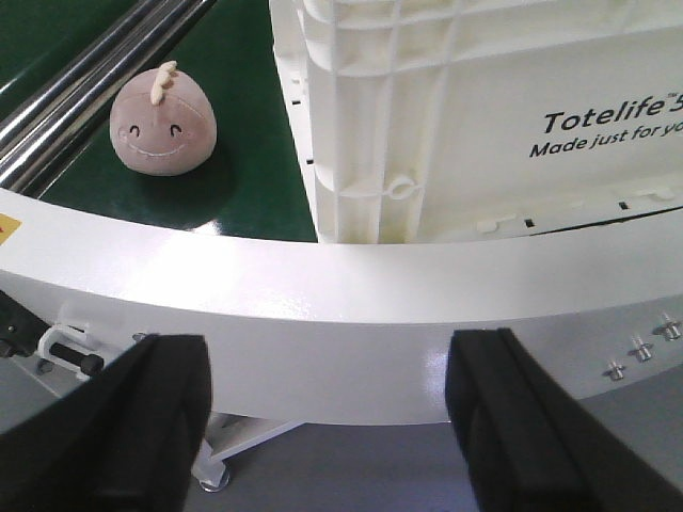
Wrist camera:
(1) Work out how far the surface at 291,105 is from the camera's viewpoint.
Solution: About 51 centimetres
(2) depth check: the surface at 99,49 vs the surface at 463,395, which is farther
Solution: The surface at 99,49
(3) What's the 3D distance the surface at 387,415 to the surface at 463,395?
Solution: About 32 centimetres
